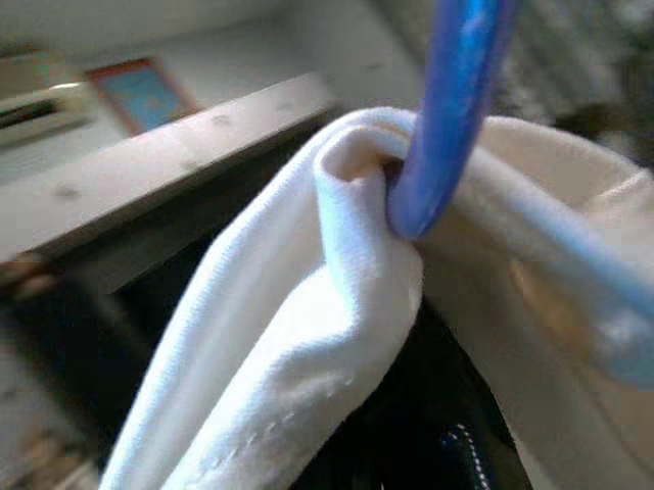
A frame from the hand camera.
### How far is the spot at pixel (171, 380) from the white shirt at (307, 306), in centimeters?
2.9 cm.

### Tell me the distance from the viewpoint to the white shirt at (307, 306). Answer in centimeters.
6.4 cm.

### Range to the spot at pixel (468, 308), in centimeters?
8.1 cm.

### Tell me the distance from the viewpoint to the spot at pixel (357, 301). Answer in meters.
0.057 m.

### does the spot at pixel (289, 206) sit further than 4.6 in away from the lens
No.

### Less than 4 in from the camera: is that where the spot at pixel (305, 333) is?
Yes.

